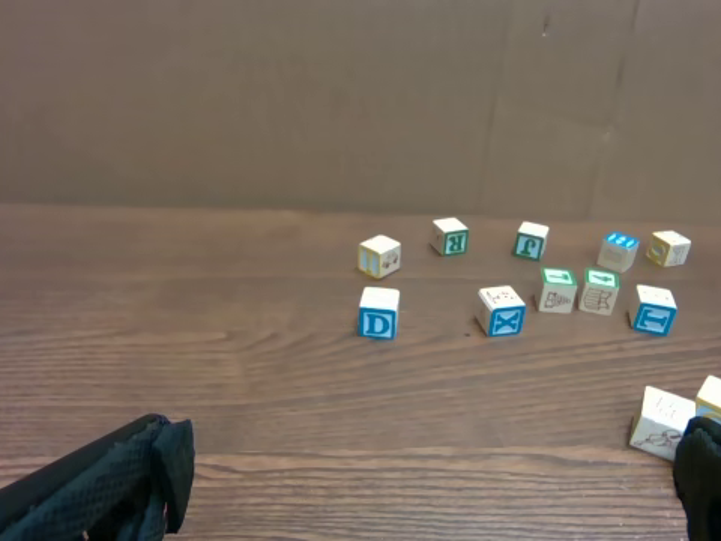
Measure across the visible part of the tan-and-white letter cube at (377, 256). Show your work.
Real span ≈ 4.1 cm
Edge pixels: (358, 256), (400, 256)
Span in pixels = 400 − 358 = 42 px
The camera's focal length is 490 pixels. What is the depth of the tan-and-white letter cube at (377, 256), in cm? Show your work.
Distance from the camera = focal length × real span / span in pixels = 490 × 4.1 / 42 = 47.8 cm
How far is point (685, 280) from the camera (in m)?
0.52
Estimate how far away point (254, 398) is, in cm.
32.9
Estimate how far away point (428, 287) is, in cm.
46.9
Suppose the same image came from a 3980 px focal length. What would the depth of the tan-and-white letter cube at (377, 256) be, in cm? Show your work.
Distance from the camera = focal length × real span / span in pixels = 3980 × 4.1 / 42 = 388.5 cm
